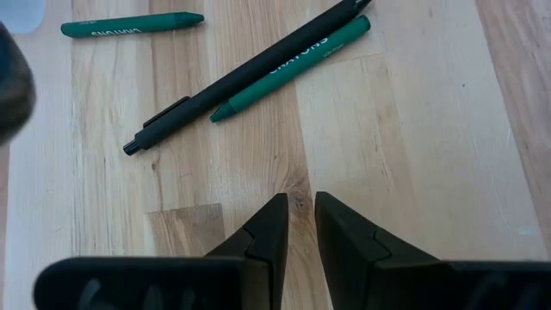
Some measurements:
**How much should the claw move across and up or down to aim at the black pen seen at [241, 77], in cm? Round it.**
3 centimeters left; 5 centimeters up

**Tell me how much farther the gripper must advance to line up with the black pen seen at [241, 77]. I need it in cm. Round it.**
5 centimeters

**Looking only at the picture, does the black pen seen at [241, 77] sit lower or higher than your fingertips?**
higher

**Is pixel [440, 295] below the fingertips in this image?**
yes

